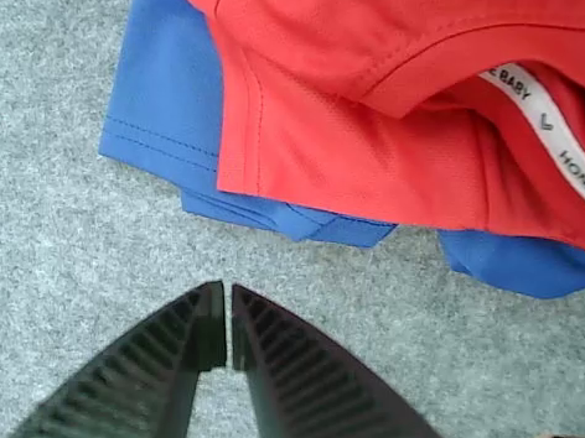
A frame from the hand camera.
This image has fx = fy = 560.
<question>Please compute the straight-line distance between the point at <414, 297> and the blue shirt at <164, 90>. (Unit: meters) Just the number.</question>
<answer>0.133</answer>
<question>The point at <429, 181> or the point at <549, 314>: which one is nearer the camera?</question>
<answer>point at <429, 181></answer>
<question>The point at <559, 82> from the point at <103, 97>, distance, in meters? Just the number.</question>
<answer>0.167</answer>
<question>How far is the blue shirt at <164, 90> from where the picture was taken, in meters? Just the number.</question>
<answer>0.216</answer>
<question>How far back from the lens is the point at <559, 82>, in meters? Just the number.</question>
<answer>0.149</answer>
